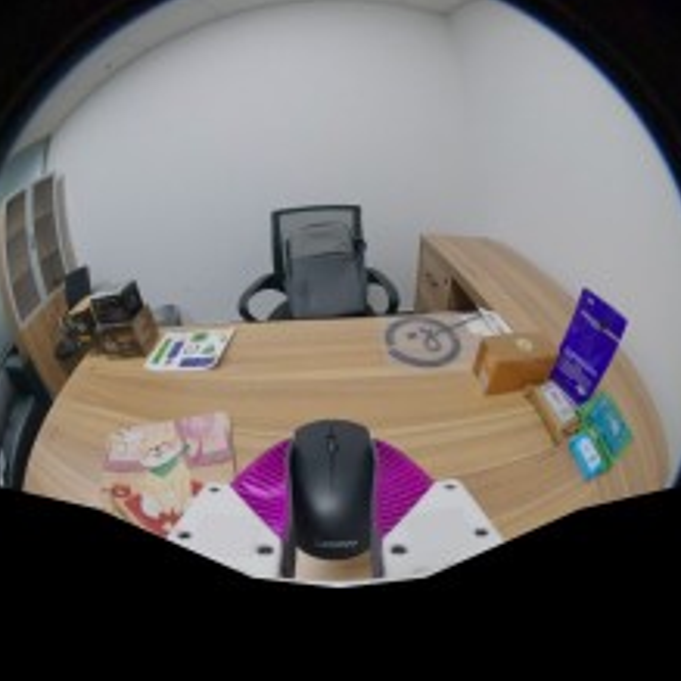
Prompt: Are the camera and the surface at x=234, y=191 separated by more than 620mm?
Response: Yes.

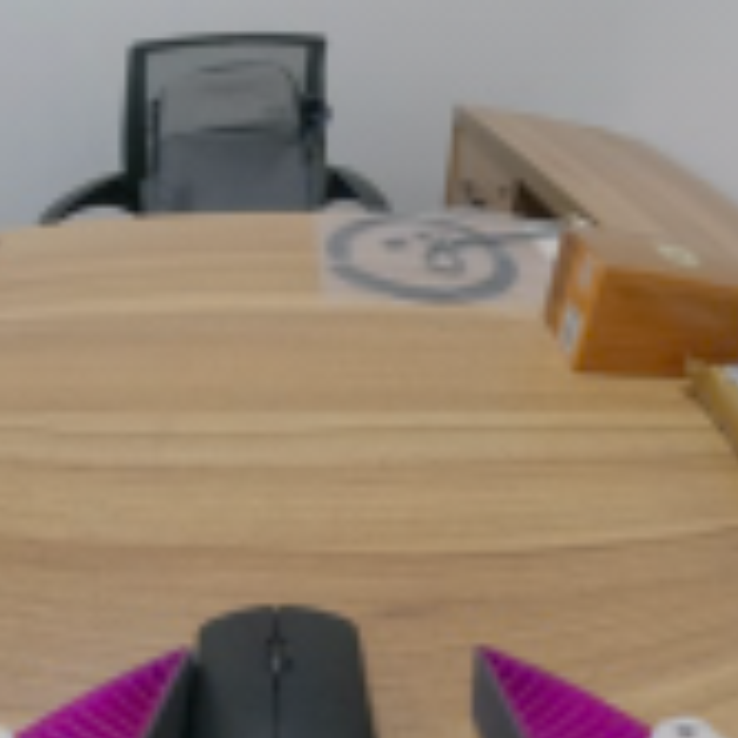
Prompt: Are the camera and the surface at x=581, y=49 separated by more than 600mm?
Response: Yes.

